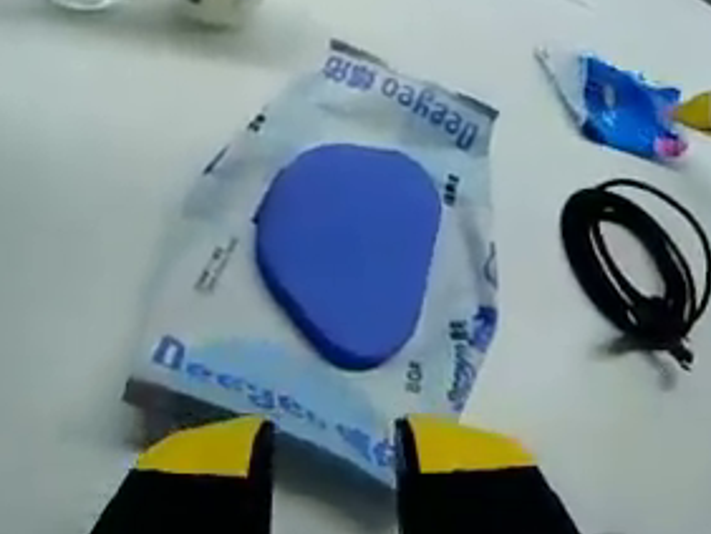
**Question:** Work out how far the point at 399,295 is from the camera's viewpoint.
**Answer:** 204 mm

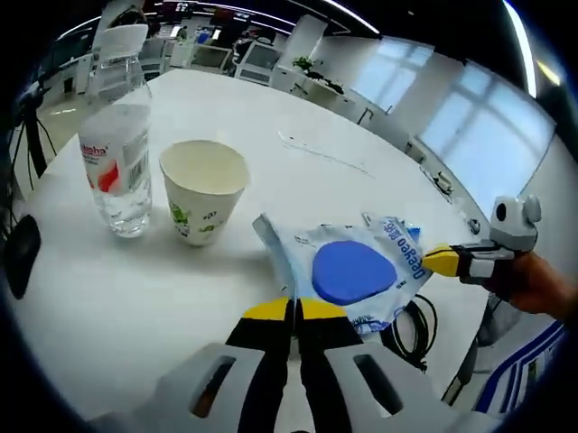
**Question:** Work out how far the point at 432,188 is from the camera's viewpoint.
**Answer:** 949 mm

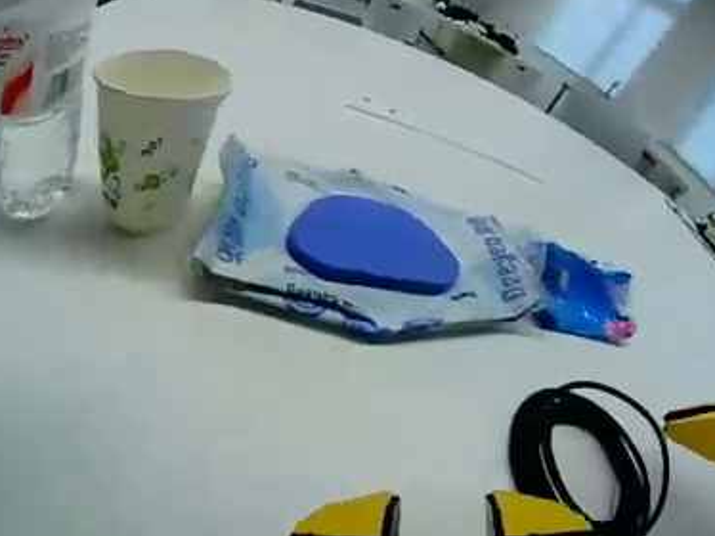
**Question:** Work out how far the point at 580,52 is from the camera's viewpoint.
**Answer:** 2947 mm

